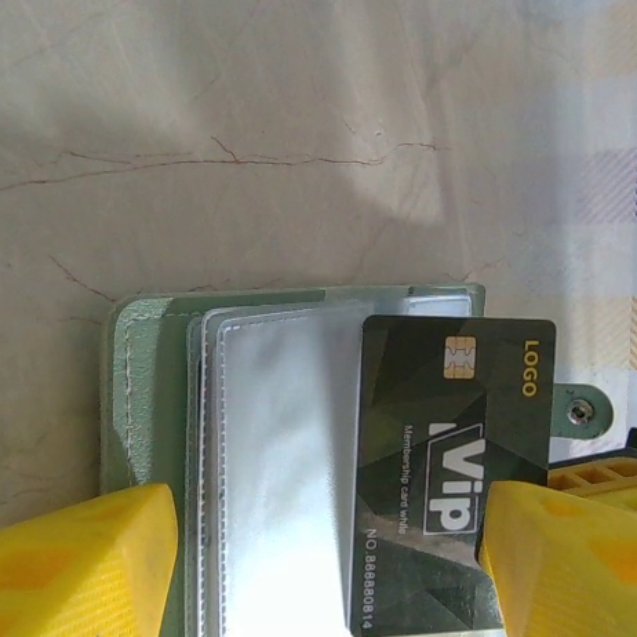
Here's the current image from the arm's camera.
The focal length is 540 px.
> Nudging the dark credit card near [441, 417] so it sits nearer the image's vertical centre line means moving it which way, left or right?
left
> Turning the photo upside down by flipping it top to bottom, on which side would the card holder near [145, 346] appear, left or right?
left
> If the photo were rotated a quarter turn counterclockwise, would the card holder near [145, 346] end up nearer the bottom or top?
bottom
